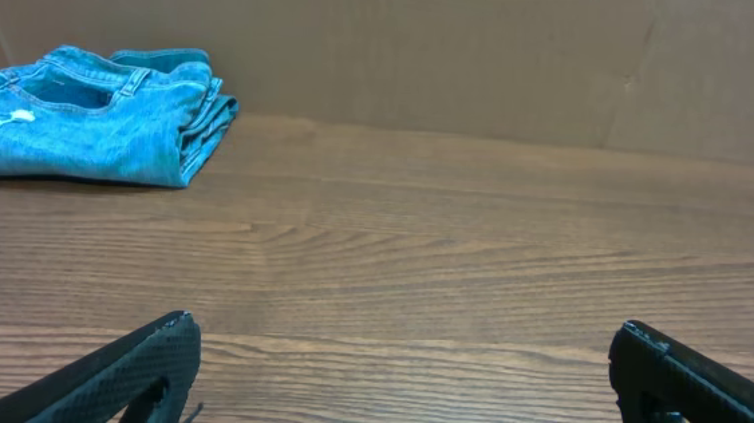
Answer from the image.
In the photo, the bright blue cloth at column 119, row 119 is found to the left of the gripper.
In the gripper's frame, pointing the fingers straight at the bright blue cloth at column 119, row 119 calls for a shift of 11.2 in to the left and 2.3 in down.
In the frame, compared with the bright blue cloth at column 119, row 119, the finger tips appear lower.
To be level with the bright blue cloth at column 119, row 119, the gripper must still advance 13.4 in.
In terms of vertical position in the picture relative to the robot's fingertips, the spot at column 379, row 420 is further down.
